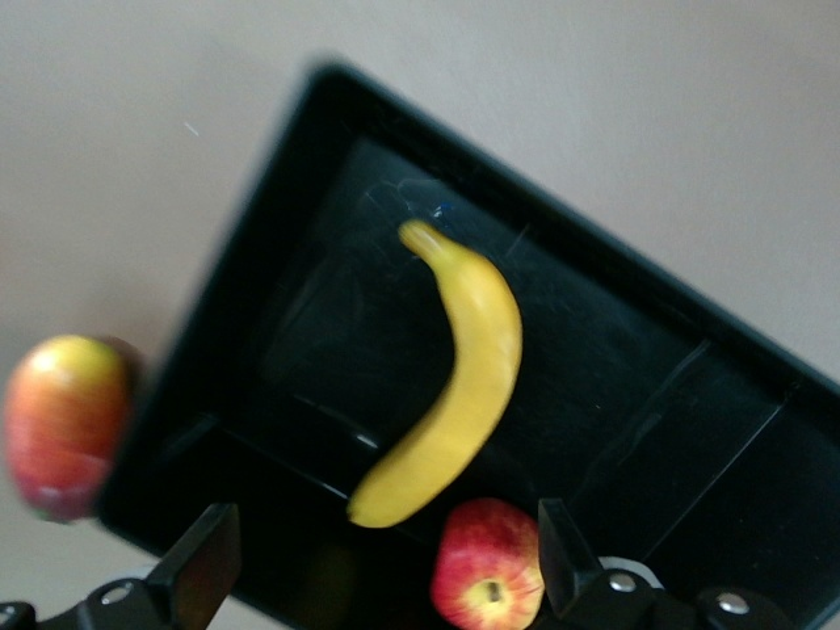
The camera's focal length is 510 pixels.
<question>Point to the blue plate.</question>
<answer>There isn't a blue plate in this view.</answer>
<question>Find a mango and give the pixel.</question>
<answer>[59, 419]</answer>
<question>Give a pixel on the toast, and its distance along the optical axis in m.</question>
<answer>I can't tell, because I don't see any toast.</answer>
